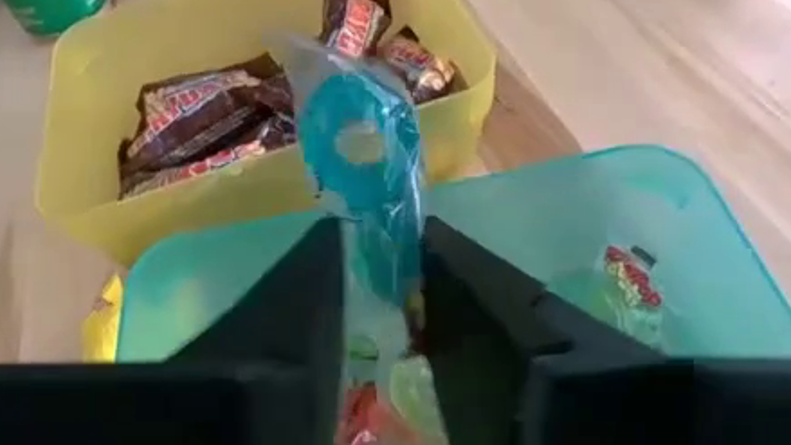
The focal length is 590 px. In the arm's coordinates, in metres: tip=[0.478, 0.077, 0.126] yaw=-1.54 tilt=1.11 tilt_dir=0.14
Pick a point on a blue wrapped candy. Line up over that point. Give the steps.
Blue wrapped candy: pixel (361, 150)
Going straight down, the gripper lands at: (386, 239)
Offset right in the image ≈ -0.001 m
Offset up in the image ≈ 0.007 m
Image right, in the arm's axes = (cos(yaw), sin(yaw)) = (cos(-1.54), sin(-1.54)) = (0.031, -1.000)
Image up, in the arm's axes = (-sin(yaw), cos(yaw)) = (1.000, 0.031)
Move = offset right × image right + offset up × image up = -0.001 × (0.031, -1.000) + 0.007 × (1.000, 0.031) = (0.007, 0.001) m
Goal = tip + move = (0.478, 0.077) + (0.007, 0.001) = (0.485, 0.078) m
Length of the move = √(0.007² + 0.001²) = 0.007 m
Lined up to begin with (within 0.02 m)? 0.007 < 0.02, so yes
